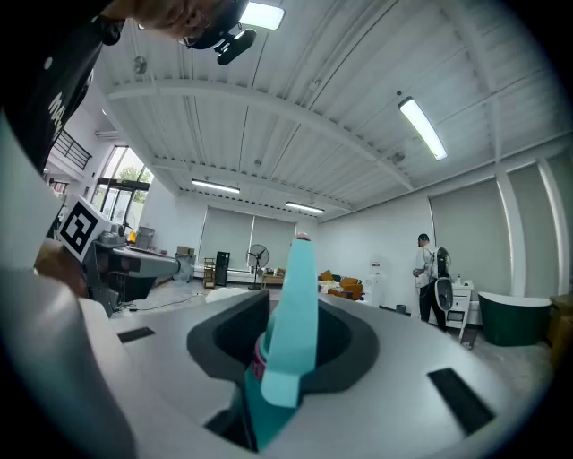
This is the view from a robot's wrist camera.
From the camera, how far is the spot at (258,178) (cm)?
Roughly 297.9 centimetres.
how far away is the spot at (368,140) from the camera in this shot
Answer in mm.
Roughly 1615 millimetres.
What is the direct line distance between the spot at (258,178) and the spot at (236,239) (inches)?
Roughly 95.5 inches.
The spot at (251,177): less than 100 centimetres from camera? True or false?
False.
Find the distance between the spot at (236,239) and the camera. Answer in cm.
Roughly 449.4 centimetres.
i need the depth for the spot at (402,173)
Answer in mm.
Roughly 2035 millimetres.
